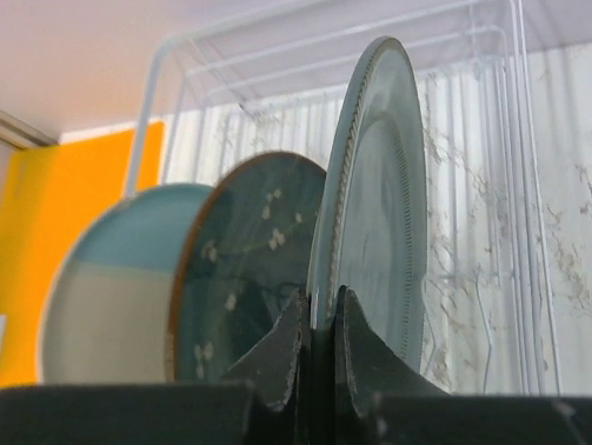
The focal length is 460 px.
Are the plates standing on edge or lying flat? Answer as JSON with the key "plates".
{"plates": "standing on edge"}

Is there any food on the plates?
No, none is visible.

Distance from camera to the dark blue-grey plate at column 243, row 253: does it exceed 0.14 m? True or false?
true

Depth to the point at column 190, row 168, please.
0.526 m

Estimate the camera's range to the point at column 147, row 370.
0.289 m

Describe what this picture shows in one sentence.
A dark gripper is at the edge of a plate standing in a white wire rack, with two more plates beside it and a bright orange surface at the left.

